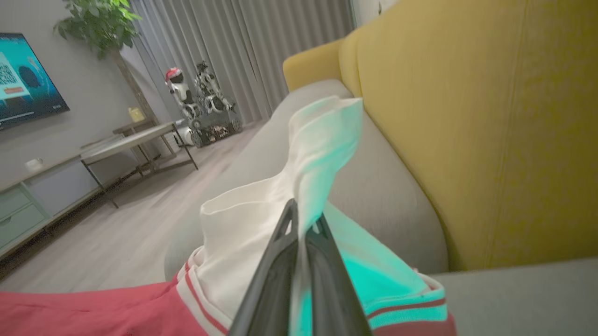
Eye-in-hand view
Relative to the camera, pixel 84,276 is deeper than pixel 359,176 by 0.7m.
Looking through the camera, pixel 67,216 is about 2.1m away.
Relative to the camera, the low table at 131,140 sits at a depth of 1.7m.
